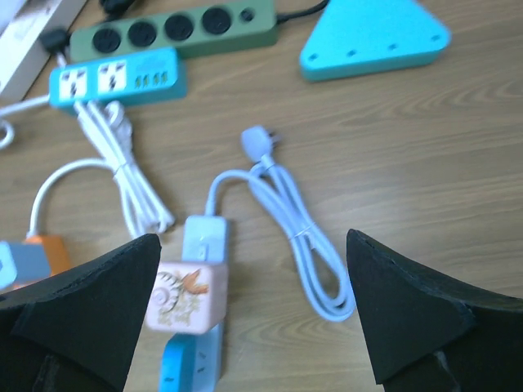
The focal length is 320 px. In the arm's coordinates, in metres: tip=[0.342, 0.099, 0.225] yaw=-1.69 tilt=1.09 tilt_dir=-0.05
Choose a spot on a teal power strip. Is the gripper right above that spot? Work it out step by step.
Teal power strip: pixel (149, 77)
Spot straight below the gripper: (287, 255)
Error right in the image: about -0.145 m
Error up in the image: about 0.198 m
Image right, in the arm's axes = (cos(yaw), sin(yaw)) = (cos(-1.69), sin(-1.69)) = (-0.119, -0.993)
Image up, in the arm's axes = (-sin(yaw), cos(yaw)) = (0.993, -0.119)
Move = error right * image right + error up * image up = -0.145 * (-0.119, -0.993) + 0.198 * (0.993, -0.119) = (0.214, 0.120) m
New position = tip + move = (0.342, 0.099) + (0.214, 0.120) = (0.556, 0.219) m
Length of the move = sqrt(0.214^2 + 0.120^2) = 0.245 m
Lined up (within 0.02 m)? 0.245 >= 0.02, so no
